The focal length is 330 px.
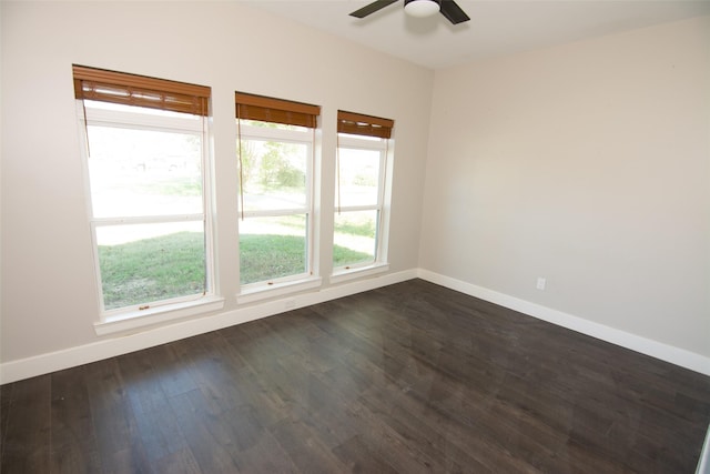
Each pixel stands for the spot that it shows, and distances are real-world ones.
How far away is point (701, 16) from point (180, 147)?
163 inches

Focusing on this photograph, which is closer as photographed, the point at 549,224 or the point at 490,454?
the point at 490,454

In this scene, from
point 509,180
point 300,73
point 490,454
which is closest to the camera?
point 490,454

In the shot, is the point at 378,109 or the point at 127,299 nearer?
the point at 127,299

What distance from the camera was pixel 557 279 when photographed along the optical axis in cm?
342

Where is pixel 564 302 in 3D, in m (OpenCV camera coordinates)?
(2.14, 0.67, 3.39)

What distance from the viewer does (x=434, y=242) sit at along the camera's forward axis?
14.8ft

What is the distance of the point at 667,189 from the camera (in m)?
2.75

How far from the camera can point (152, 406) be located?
80.0 inches

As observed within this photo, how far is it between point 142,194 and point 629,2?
3837 millimetres

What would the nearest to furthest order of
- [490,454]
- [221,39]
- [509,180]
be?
[490,454]
[221,39]
[509,180]

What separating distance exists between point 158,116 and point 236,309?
1.73 meters

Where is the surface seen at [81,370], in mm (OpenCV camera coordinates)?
(-1925, 937, 2336)

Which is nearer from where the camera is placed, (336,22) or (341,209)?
(336,22)

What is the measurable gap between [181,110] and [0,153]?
108 centimetres

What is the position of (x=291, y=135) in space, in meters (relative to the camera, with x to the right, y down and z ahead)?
(-0.61, -0.97, 3.20)

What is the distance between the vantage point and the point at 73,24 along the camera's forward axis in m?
2.06

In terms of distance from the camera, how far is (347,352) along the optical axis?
2723 millimetres

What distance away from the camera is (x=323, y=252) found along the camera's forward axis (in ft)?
11.8

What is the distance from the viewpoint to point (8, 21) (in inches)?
74.5

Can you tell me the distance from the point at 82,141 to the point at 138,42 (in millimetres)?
772

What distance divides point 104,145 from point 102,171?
0.60ft

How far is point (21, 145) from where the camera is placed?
2.01 m
